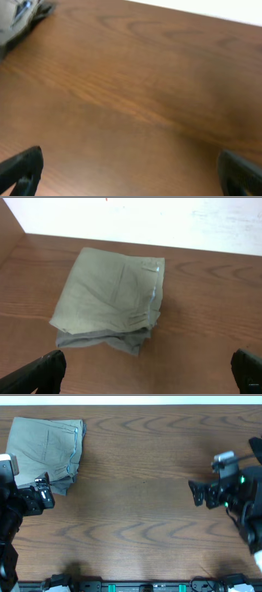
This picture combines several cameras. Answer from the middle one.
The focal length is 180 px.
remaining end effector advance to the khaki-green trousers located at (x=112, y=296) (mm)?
About 381 mm along the axis.
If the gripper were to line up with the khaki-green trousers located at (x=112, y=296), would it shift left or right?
Hmm, left.
